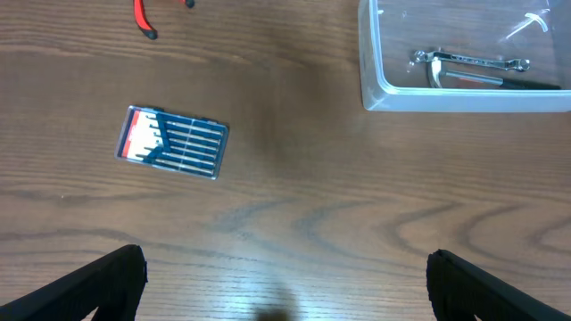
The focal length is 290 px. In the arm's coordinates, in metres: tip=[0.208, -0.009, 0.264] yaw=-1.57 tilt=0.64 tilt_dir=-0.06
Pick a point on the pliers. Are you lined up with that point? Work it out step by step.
Pliers: at (145, 27)
Spot straight below the gripper: (277, 226)
Offset right in the image ≈ -0.185 m
Offset up in the image ≈ 0.264 m
Image right, in the arm's axes = (cos(yaw), sin(yaw)) = (cos(-1.57), sin(-1.57)) = (0.001, -1.000)
Image up, in the arm's axes = (-sin(yaw), cos(yaw)) = (1.000, 0.001)
Move = offset right × image right + offset up × image up = -0.185 × (0.001, -1.000) + 0.264 × (1.000, 0.001) = (0.264, 0.185) m
New position = tip + move = (0.208, -0.009) + (0.264, 0.185) = (0.472, 0.176) m
Distance to move = √(0.264² + 0.185²) = 0.322 m
Lined up (within 0.02 m)? 0.322 ≥ 0.02, so no
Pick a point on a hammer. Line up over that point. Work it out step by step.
Hammer: at (437, 71)
Spot straight below the gripper: (277, 226)
Offset right in the image ≈ 0.216 m
Offset up in the image ≈ 0.210 m
Image right, in the arm's axes = (cos(yaw), sin(yaw)) = (cos(-1.57), sin(-1.57)) = (0.001, -1.000)
Image up, in the arm's axes = (-sin(yaw), cos(yaw)) = (1.000, 0.001)
Move = offset right × image right + offset up × image up = 0.216 × (0.001, -1.000) + 0.210 × (1.000, 0.001) = (0.210, -0.216) m
New position = tip + move = (0.208, -0.009) + (0.210, -0.216) = (0.418, -0.225) m
Distance to move = √(0.210² + (-0.216)²) = 0.301 m
Already lined up (within 0.02 m)? 0.301 ≥ 0.02, so no
